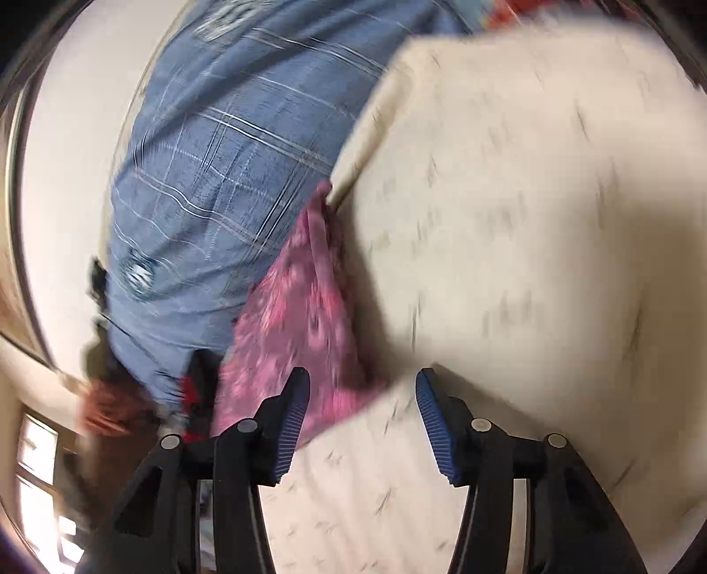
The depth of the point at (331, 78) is 257 mm.
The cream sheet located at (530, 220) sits 88 mm from the camera.
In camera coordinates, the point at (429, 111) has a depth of 177 mm.
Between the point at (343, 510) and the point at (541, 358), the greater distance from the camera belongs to the point at (343, 510).
